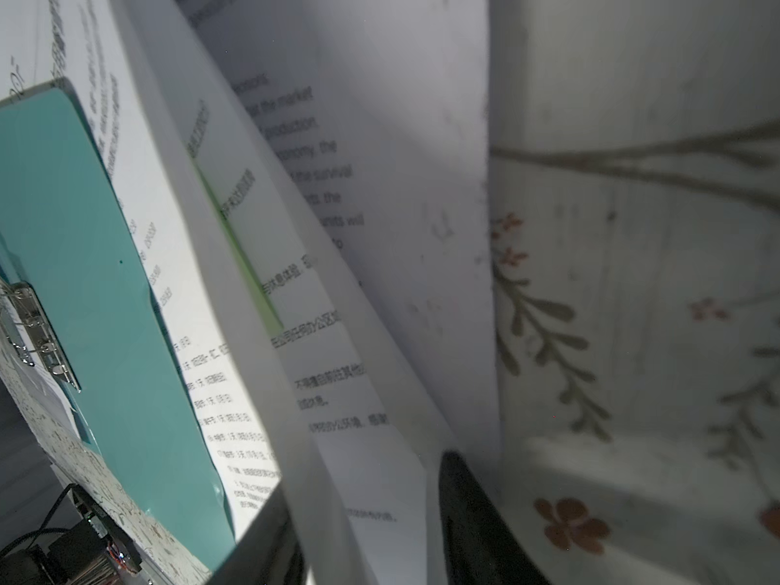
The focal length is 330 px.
Imagine arms parked at each side of the frame. Which arm, right or left, would need to stretch more to reach the metal clip located at column 56, row 356?
Right
Which way, left or right, is the correct direction to pan the camera to centre the metal clip located at column 56, row 356?
Left
Would the camera flash's light be stronger by the time it reached the teal folder located at column 17, row 165 than at the metal clip located at column 56, row 356?
Yes
Adding atmospheric haze in post, where far objects fade toward gray, which of the metal clip located at column 56, row 356 or the teal folder located at column 17, row 165 would fade more toward gray?
The metal clip
